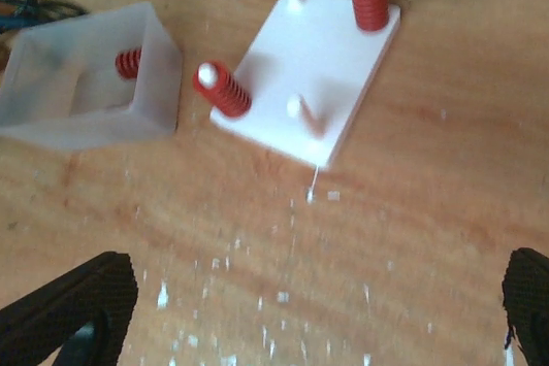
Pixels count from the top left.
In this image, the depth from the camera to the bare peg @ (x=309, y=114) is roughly 12 inches.
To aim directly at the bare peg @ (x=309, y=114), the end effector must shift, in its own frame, down.
